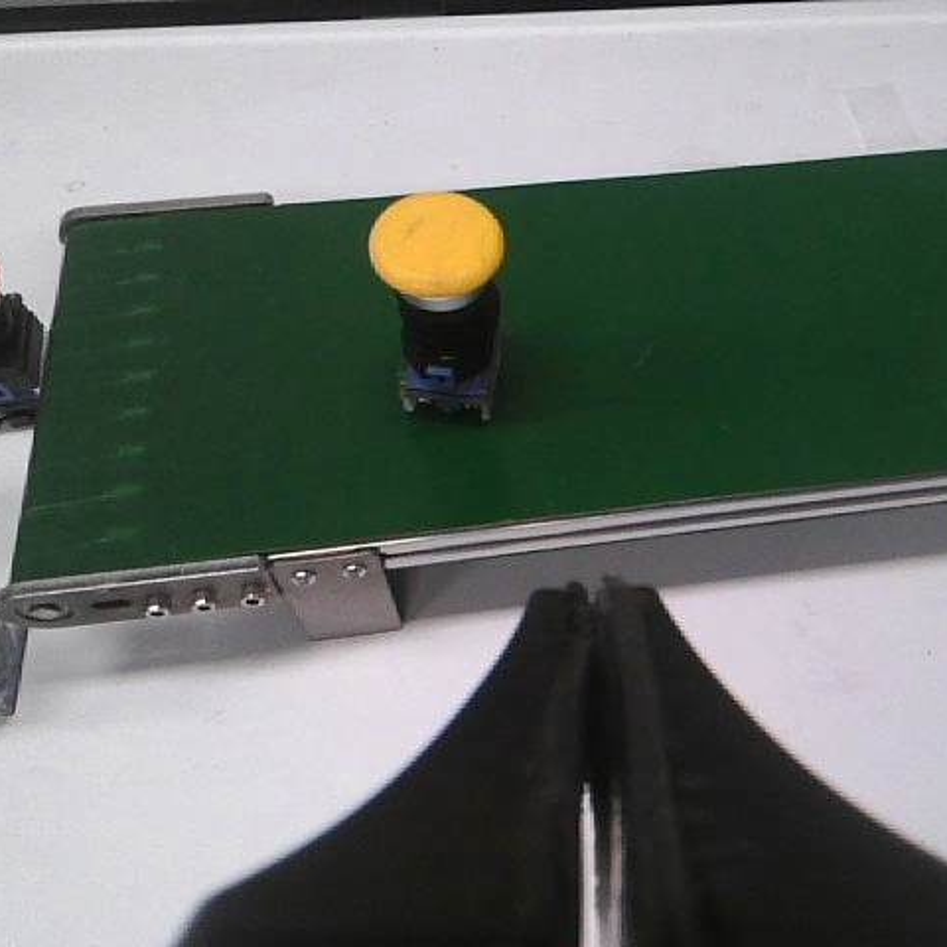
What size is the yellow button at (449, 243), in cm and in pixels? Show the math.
True size ≈ 3.8 cm
Edges: (369, 243), (504, 243)
Size in the image = 504 − 369 = 135 px
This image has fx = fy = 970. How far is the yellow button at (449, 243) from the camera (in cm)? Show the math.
Depth = focal length × true size / size in the image = 970 × 3.8 / 135 = 27.3 cm
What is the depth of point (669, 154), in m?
0.504
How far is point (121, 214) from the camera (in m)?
0.370
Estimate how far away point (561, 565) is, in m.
0.383
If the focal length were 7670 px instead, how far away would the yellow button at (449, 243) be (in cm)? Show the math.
Depth = focal length × true size / size in the image = 7670 × 3.8 / 135 = 215.9 cm
